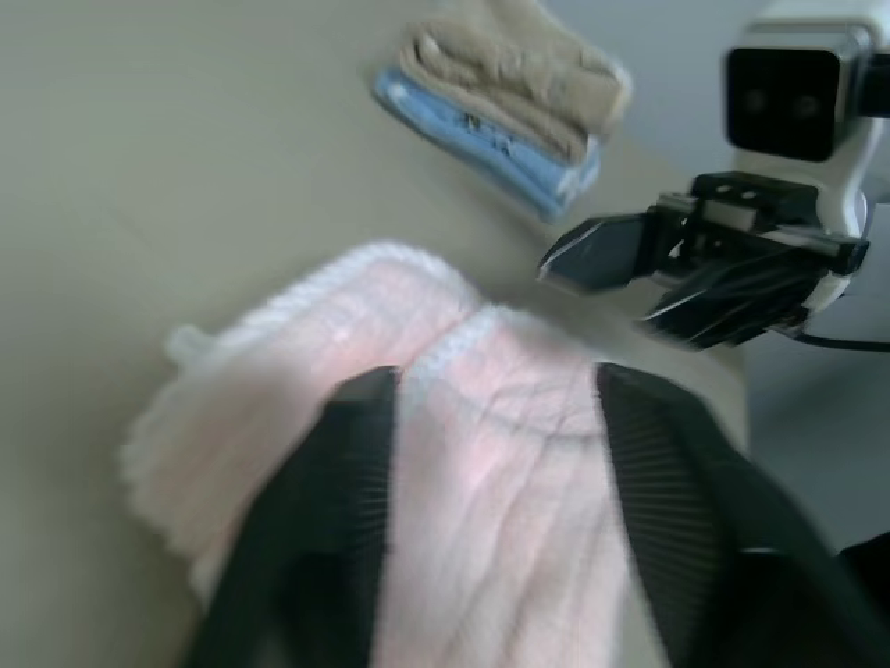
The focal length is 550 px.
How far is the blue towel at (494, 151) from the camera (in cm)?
38.9
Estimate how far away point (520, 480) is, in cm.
19.8
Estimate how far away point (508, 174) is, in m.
0.374
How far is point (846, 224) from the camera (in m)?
0.198
